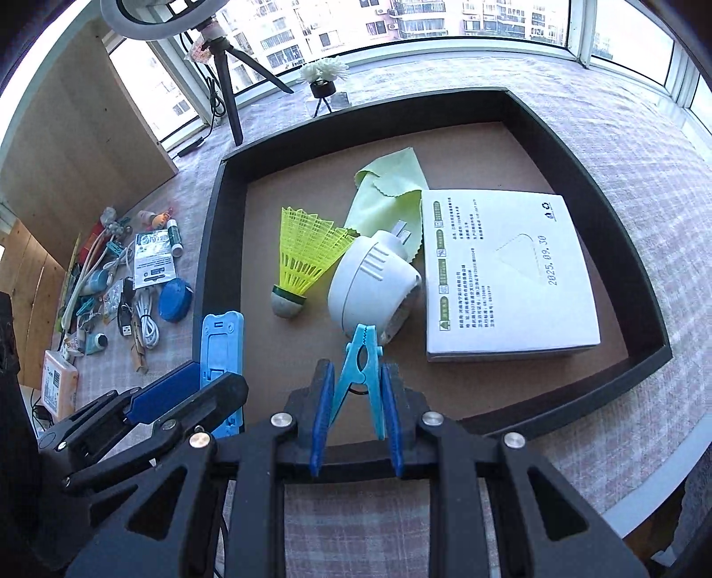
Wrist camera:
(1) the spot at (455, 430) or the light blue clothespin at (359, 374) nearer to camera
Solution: The spot at (455, 430)
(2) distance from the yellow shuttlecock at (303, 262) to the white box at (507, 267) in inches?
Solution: ~5.6 inches
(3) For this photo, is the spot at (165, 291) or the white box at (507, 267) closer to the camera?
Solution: The white box at (507, 267)
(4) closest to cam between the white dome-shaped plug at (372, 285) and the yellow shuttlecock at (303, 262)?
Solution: The white dome-shaped plug
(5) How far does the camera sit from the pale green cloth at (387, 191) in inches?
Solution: ~8.9 inches
